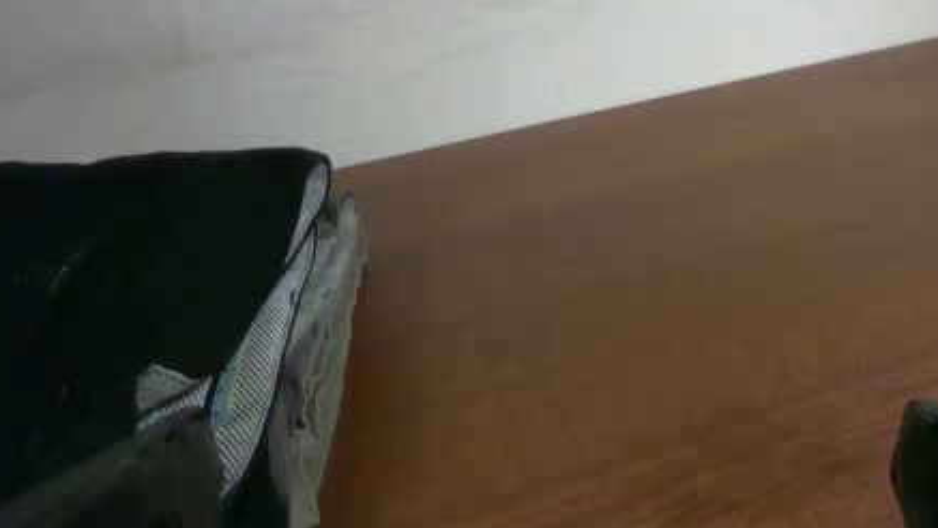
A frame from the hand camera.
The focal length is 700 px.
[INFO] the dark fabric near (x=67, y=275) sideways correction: left: 22.6 cm
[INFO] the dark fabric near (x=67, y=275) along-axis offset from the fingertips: 19.6 cm
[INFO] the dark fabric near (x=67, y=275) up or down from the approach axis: down
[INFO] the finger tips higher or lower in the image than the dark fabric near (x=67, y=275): lower
